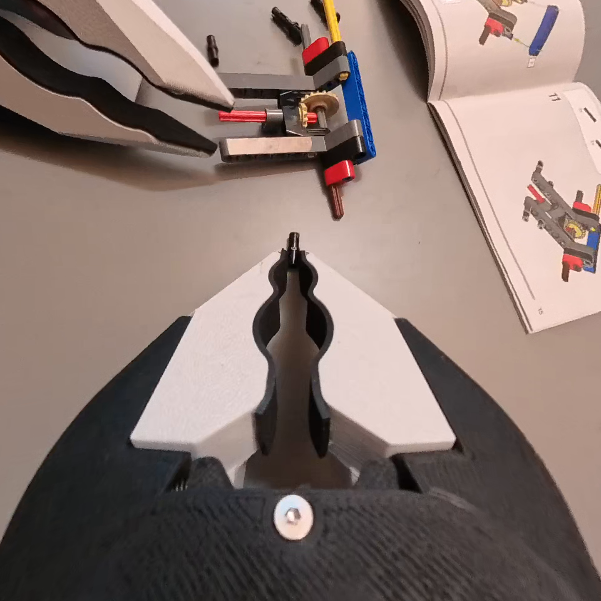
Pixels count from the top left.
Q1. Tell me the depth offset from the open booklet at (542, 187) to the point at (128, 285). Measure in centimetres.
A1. Depth difference is -4.3 centimeters.

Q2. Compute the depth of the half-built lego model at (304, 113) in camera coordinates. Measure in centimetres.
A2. Approximately 15.2 centimeters.

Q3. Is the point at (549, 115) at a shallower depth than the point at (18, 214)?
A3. No.

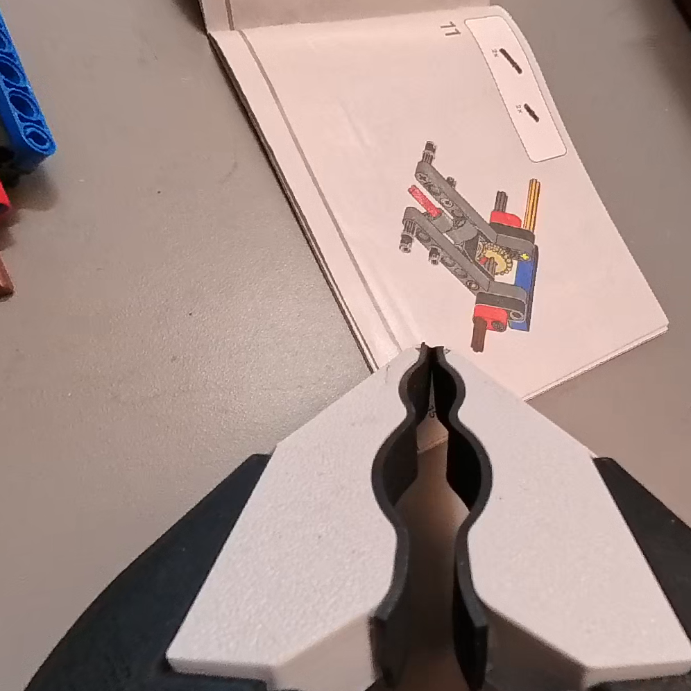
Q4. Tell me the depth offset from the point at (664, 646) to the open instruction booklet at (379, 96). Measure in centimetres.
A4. Depth difference is 12.7 centimeters.

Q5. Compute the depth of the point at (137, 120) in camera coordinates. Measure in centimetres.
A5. Approximately 16.7 centimeters.

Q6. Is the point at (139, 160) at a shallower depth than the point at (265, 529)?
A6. No.

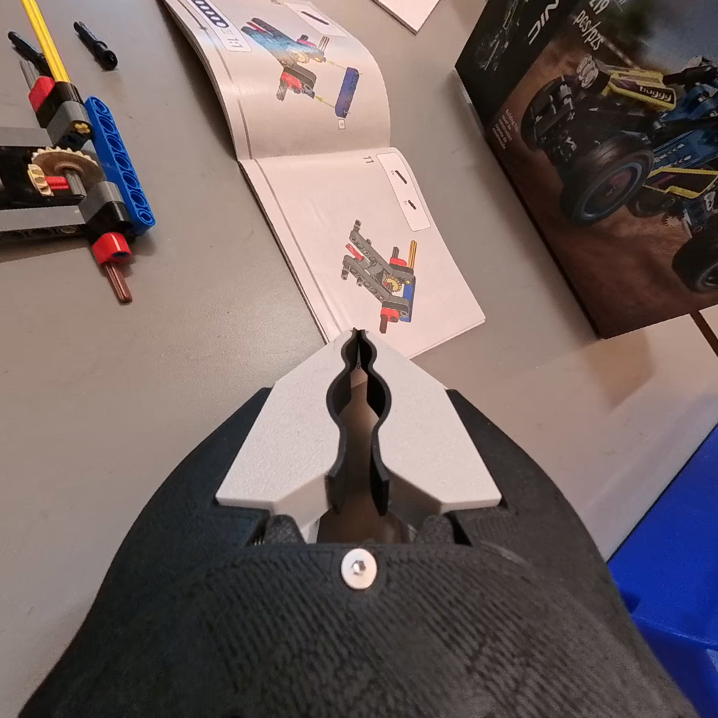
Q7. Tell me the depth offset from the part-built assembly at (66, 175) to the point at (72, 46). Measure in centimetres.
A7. Depth difference is 2.7 centimeters.

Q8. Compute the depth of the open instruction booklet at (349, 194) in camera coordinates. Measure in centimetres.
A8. Approximately 17.9 centimeters.

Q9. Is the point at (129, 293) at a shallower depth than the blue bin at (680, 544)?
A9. Yes.

